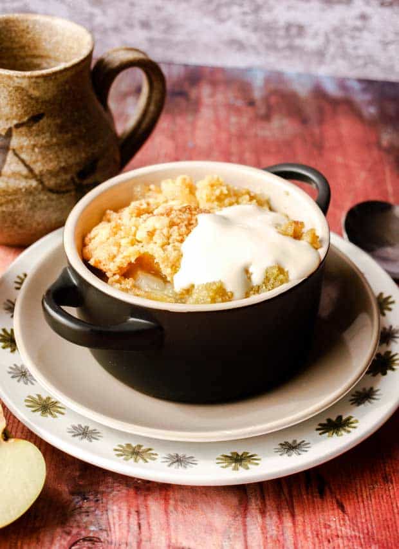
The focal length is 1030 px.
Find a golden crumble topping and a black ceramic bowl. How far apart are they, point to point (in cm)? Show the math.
Golden crumble topping: pixel (163, 235), depth: about 44.2 cm
Black ceramic bowl: pixel (191, 329), depth: about 40.9 cm
Offset across the image: about 4.1 cm
Depth offset = 44.2 - 40.9 = 3.3 cm
Distance = sqrt(offset across the image^2 + depth offset^2) = sqrt(4.1^2 + 3.3^2) = 5.3 cm
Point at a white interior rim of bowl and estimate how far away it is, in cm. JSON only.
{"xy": [164, 305], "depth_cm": 40.5}
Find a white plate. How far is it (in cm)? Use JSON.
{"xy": [204, 421], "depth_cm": 42.4}
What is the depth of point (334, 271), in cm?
50.4
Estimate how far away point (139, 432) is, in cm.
40.8
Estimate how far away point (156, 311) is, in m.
0.406
